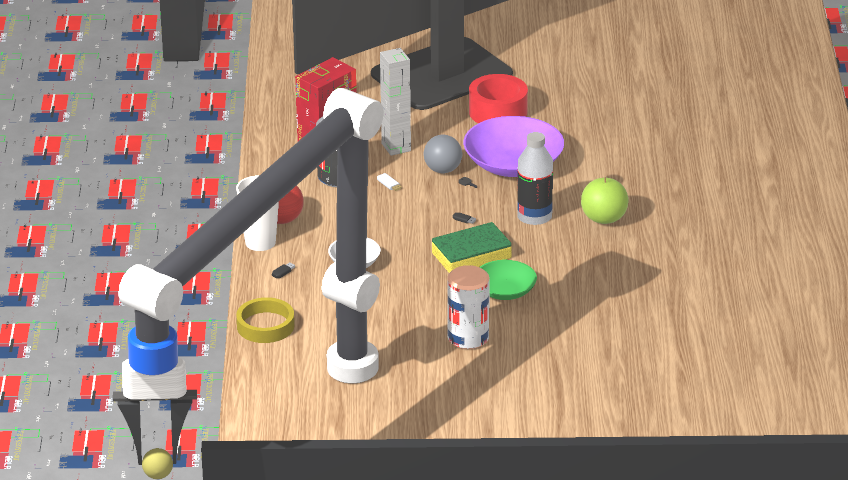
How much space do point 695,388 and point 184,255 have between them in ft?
2.997

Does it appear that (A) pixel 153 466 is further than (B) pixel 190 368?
No

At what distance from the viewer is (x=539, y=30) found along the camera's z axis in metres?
5.752

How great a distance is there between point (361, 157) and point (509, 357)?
462 millimetres

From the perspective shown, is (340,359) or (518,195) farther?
(518,195)

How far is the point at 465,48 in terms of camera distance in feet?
18.633

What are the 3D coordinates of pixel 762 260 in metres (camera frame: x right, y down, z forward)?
(0.559, 0.034, 5.120)

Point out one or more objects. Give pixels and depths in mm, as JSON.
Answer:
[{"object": "ball", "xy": [442, 153], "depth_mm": 5304}]

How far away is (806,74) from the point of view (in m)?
5.613

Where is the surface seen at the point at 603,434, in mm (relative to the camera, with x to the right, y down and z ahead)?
(274, 297, 4734)

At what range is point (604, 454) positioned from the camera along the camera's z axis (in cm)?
451.6

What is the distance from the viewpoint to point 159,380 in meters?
4.405

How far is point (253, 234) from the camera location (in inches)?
202.11

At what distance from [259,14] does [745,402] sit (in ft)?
4.784

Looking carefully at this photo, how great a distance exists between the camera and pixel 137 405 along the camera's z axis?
174.27 inches

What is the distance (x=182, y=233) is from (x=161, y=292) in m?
1.981

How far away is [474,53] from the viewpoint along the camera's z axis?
18.583ft

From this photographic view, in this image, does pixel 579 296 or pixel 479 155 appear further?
pixel 479 155
